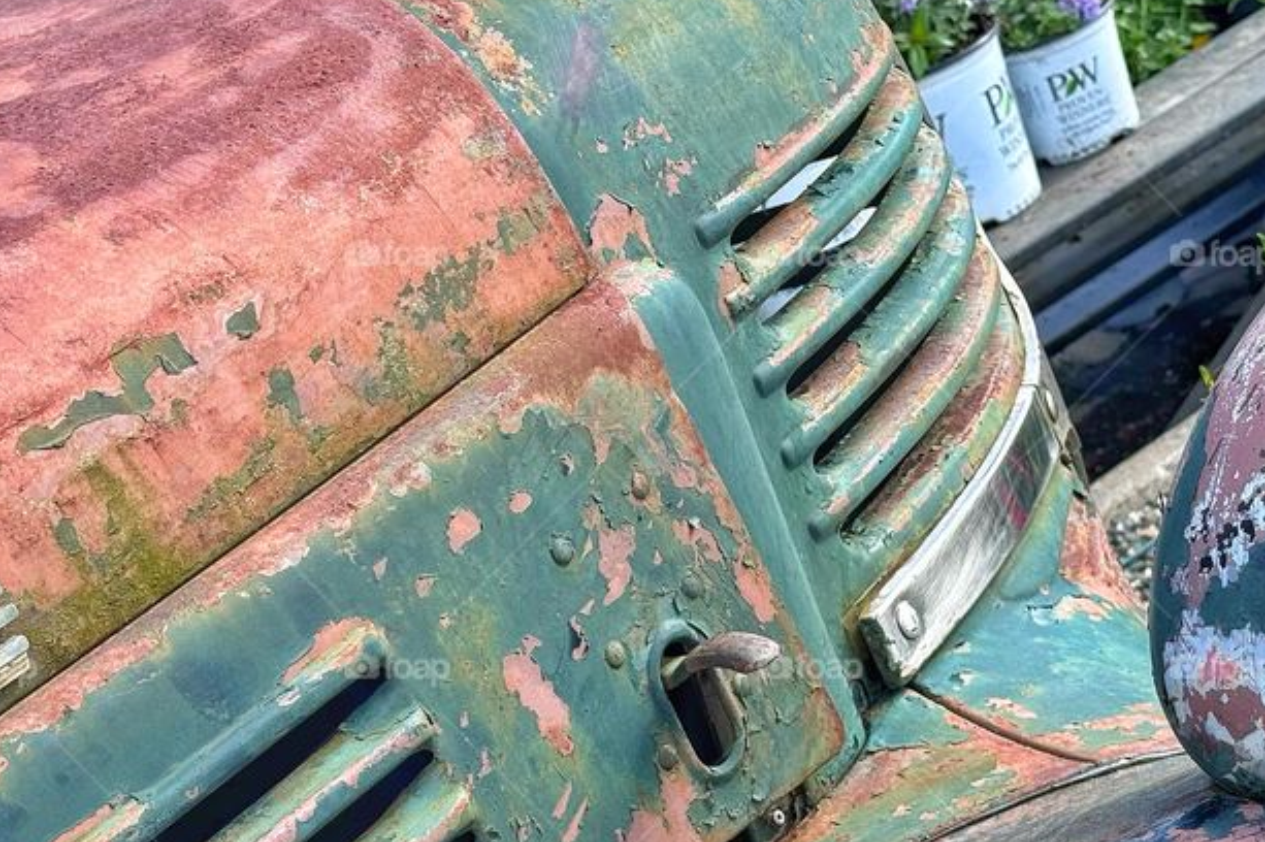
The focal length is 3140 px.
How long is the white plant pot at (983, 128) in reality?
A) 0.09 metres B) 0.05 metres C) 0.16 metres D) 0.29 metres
C) 0.16 metres
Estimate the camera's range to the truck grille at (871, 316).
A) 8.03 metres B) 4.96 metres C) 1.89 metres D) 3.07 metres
C) 1.89 metres
